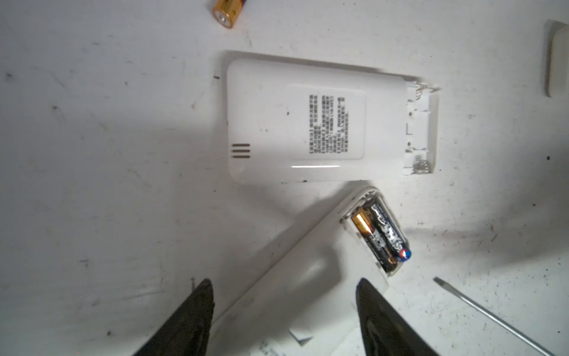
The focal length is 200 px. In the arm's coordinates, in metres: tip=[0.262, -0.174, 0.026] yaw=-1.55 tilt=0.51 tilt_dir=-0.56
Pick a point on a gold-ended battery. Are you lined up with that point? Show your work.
Gold-ended battery: pixel (230, 12)
Where the gripper would land: (276, 278)
Offset right in the picture ≈ -0.021 m
Offset up in the picture ≈ 0.117 m
Picture right, in the arm's axes = (cos(yaw), sin(yaw)) = (cos(-1.55), sin(-1.55)) = (0.021, -1.000)
Picture up, in the arm's axes = (-sin(yaw), cos(yaw)) = (1.000, 0.021)
Move = offset right × picture right + offset up × picture up = -0.021 × (0.021, -1.000) + 0.117 × (1.000, 0.021) = (0.117, 0.023) m
Target = tip + move = (0.262, -0.174) + (0.117, 0.023) = (0.379, -0.151) m
Length of the move = √(0.117² + 0.023²) = 0.119 m
Lined up (within 0.02 m)? 0.119 ≥ 0.02, so no
